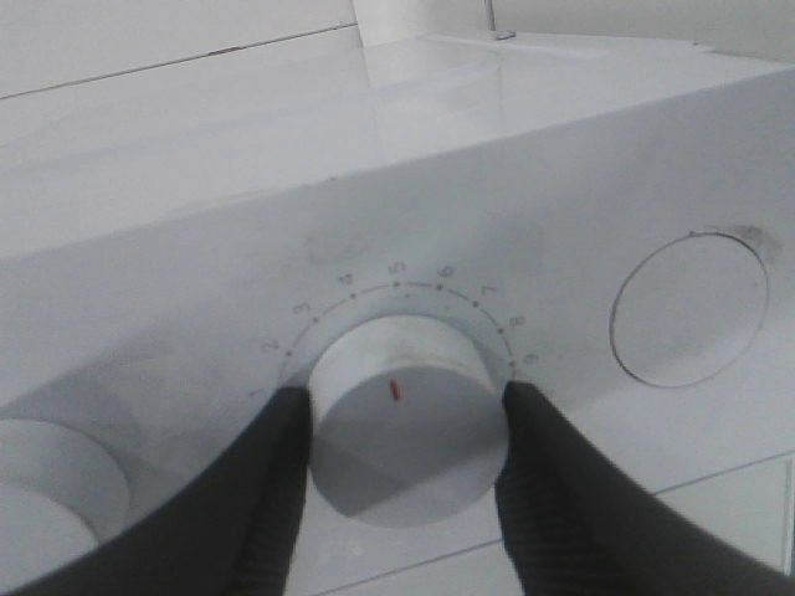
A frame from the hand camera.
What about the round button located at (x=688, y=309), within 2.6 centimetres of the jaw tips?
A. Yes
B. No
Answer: B
